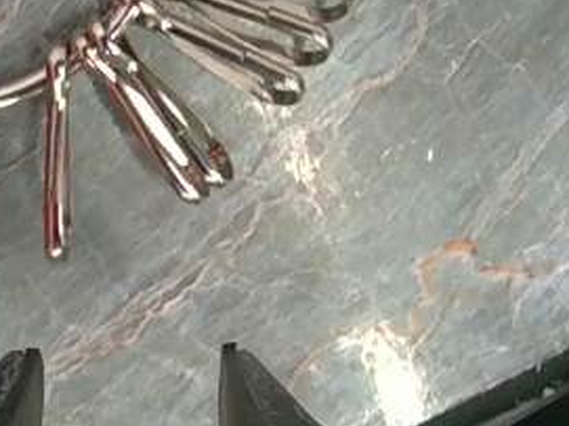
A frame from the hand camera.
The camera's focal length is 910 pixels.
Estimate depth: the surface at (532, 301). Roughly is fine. It's 21 cm away.
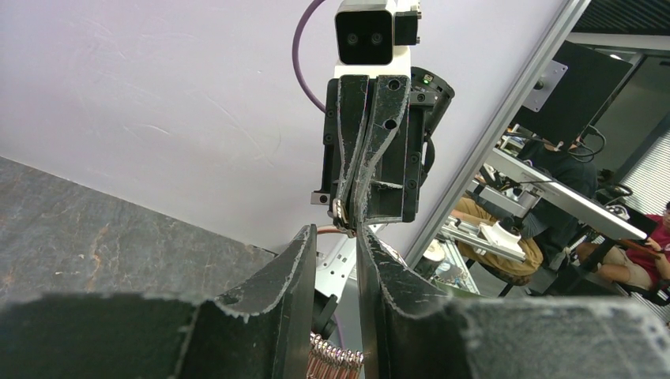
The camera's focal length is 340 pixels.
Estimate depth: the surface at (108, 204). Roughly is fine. It's 71 cm away.
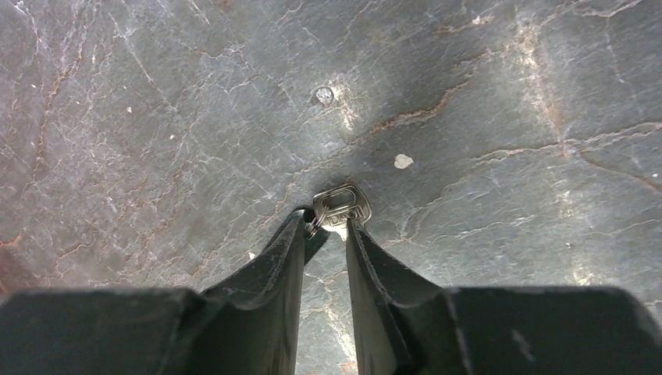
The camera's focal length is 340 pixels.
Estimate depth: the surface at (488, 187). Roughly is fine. It's 13 cm away.
